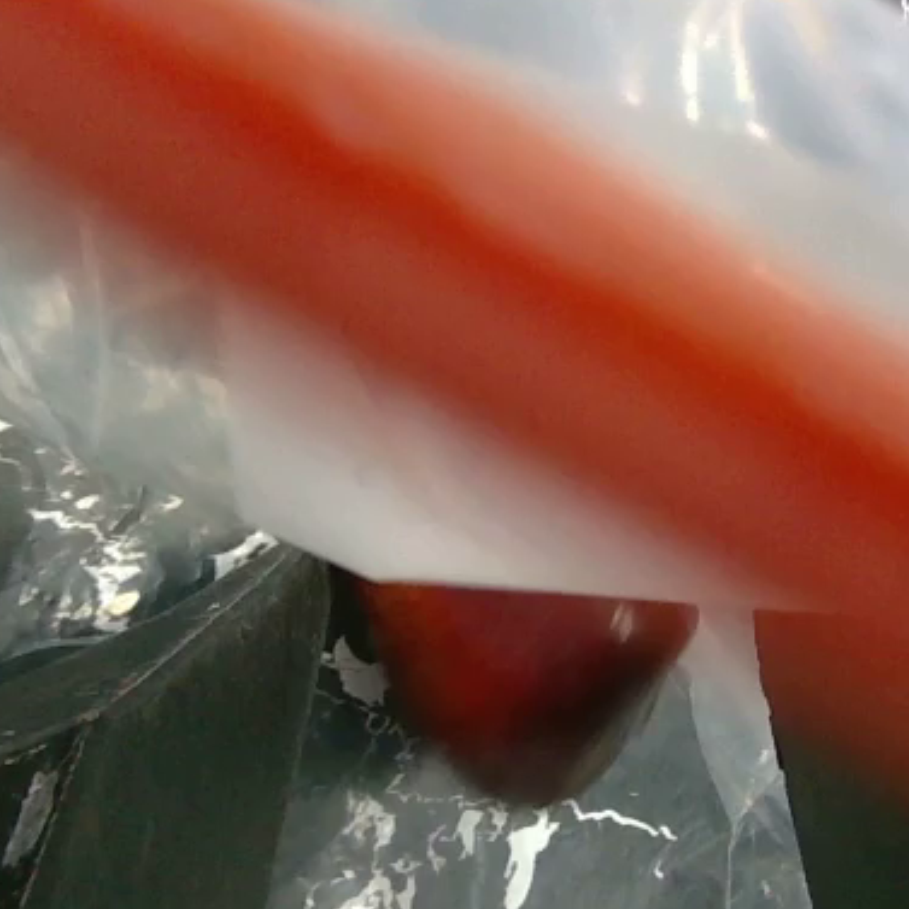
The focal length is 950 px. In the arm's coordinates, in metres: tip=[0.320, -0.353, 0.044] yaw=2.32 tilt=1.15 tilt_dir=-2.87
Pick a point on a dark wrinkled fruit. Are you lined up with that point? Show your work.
Dark wrinkled fruit: pixel (526, 685)
Going straight down, the gripper lands at: (533, 571)
Error right in the picture ≈ -0.004 m
Error up in the picture ≈ -0.017 m
Picture right, in the arm's axes = (cos(yaw), sin(yaw)) = (cos(2.32), sin(2.32)) = (-0.681, 0.732)
Picture up, in the arm's axes = (-sin(yaw), cos(yaw)) = (-0.732, -0.681)
Move = error right × picture right + error up × picture up = -0.004 × (-0.681, 0.732) + (-0.017) × (-0.732, -0.681) = (0.015, 0.009) m
Target = tip + move = (0.320, -0.353) + (0.015, 0.009) = (0.335, -0.344) m
Distance to move = √(0.015² + 0.009²) = 0.017 m
Lined up (within 0.02 m)? 0.017 < 0.02, so yes
